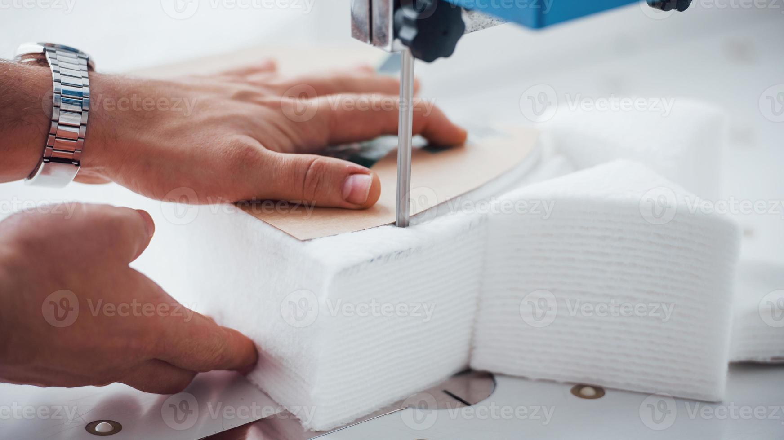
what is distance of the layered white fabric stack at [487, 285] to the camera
19.8 inches.
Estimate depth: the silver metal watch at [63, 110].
19.5 inches.
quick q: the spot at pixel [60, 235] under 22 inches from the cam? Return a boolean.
True
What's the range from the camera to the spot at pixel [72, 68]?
20.1 inches.
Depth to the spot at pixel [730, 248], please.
18.7 inches.
